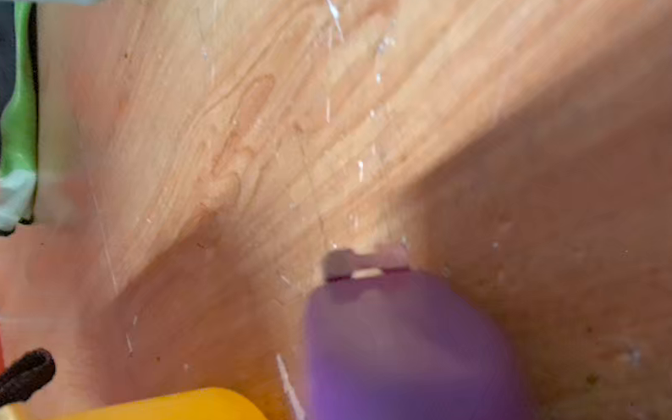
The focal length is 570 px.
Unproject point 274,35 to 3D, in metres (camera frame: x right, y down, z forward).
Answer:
(-0.016, -0.046, 0.173)

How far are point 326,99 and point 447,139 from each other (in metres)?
0.05

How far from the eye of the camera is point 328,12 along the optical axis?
0.15 metres

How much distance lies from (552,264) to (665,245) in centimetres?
2.1

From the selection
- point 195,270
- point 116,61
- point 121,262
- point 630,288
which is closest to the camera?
point 630,288

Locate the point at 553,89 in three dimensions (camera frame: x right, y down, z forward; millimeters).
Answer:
(38, -19, 95)

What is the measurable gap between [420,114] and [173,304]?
173 millimetres

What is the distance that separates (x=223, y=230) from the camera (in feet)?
0.69

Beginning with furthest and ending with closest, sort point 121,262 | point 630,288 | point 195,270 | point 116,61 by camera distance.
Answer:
point 121,262
point 116,61
point 195,270
point 630,288

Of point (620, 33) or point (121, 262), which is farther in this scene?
point (121, 262)

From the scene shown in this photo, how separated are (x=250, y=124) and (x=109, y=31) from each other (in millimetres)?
151

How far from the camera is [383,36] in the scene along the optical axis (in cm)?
13.2

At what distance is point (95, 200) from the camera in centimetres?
35.8

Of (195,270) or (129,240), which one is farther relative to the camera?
(129,240)

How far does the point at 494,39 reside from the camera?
106 mm

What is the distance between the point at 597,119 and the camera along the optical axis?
8.8 cm

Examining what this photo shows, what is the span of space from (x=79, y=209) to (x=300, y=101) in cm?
27.1

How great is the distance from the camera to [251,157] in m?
0.19

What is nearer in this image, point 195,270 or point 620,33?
point 620,33

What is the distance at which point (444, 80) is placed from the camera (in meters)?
0.12

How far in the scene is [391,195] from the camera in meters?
0.13

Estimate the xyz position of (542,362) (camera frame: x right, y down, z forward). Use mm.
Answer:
(38, 26, 98)

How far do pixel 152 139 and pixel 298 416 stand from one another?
0.467 ft
